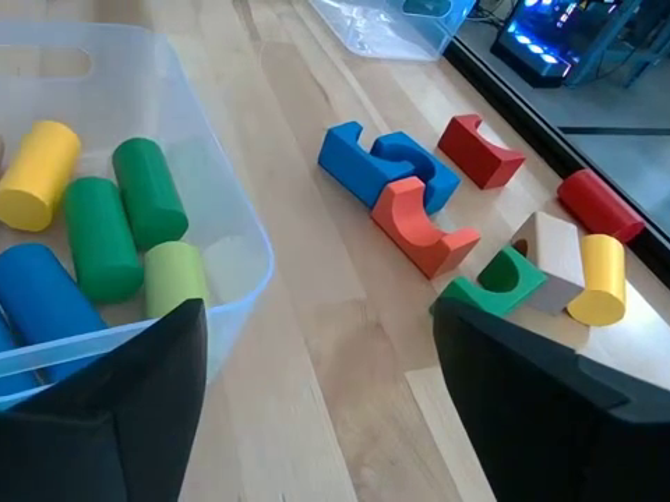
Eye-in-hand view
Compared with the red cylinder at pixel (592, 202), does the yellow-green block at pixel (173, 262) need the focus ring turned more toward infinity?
no
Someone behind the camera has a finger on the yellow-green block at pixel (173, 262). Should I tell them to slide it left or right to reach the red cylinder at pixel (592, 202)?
right
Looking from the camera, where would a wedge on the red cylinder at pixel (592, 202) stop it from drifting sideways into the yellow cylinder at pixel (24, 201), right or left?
left
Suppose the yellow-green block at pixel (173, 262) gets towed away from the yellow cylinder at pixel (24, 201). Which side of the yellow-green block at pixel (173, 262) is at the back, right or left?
left
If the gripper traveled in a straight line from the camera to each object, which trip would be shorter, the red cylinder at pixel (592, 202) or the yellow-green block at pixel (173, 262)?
the yellow-green block
